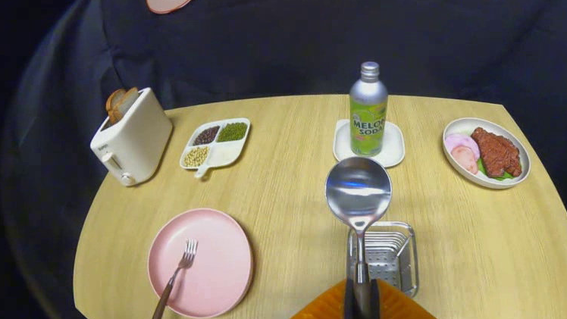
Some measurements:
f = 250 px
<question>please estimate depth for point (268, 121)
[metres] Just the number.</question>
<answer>0.61</answer>
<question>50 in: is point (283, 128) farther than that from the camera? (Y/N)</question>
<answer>N</answer>
